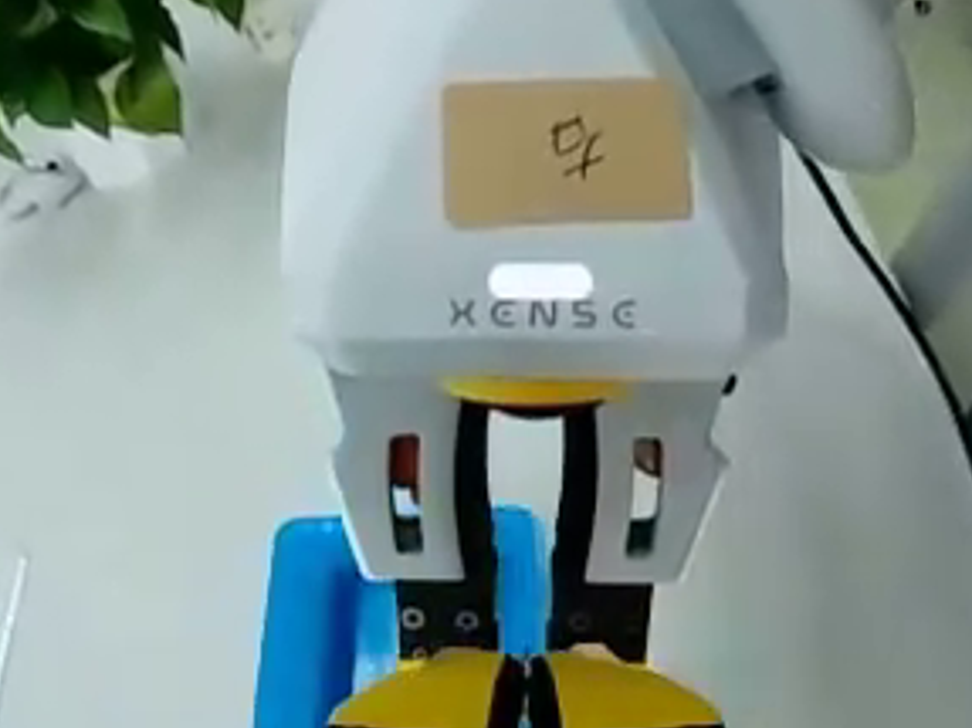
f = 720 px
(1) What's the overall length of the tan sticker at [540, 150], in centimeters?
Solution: Approx. 2.4 cm
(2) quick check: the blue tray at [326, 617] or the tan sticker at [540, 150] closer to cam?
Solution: The tan sticker
